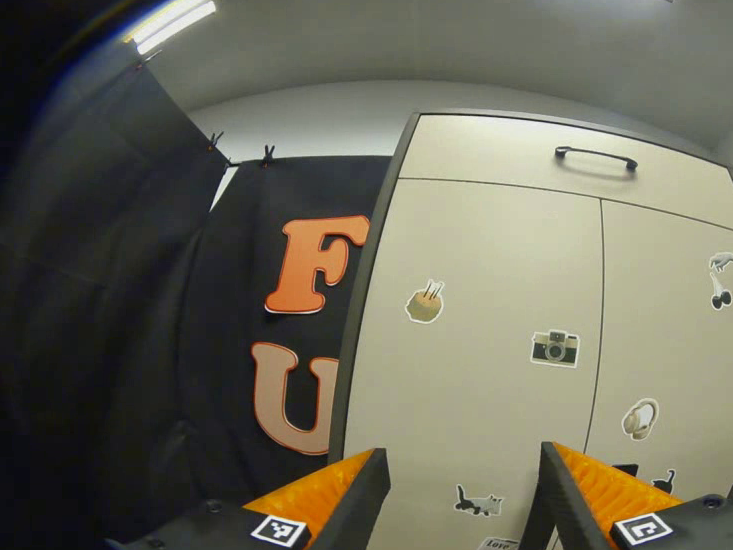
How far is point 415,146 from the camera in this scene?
1.430ft

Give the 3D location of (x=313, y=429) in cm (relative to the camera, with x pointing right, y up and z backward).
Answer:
(-16.1, -43.2, -72.6)

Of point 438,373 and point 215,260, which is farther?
point 215,260

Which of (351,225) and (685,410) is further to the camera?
(351,225)

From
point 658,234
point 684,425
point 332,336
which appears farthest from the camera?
point 332,336

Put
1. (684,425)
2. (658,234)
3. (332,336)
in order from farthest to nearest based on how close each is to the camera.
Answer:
(332,336)
(658,234)
(684,425)

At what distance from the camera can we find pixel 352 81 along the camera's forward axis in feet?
8.045

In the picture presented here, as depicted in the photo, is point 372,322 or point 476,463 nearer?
point 476,463

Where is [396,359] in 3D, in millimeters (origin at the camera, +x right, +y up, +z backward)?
(28, -98, -318)

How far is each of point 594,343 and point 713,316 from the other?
169mm

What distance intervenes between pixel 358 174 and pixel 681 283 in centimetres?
94.4

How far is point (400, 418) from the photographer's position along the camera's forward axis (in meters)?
0.294

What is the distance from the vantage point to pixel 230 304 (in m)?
0.894

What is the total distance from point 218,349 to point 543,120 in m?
0.978

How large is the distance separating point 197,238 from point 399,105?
1.872m

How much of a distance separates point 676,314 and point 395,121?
2.209 metres

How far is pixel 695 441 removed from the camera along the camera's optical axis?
0.495 feet

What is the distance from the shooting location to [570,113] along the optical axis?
165.5 centimetres

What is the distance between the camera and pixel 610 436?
20.3 cm

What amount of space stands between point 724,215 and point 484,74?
7.919 feet

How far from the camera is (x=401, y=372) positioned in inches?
12.23

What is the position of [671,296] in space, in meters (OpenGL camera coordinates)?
(0.320, -0.018, -0.226)

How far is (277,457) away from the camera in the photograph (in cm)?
73.8
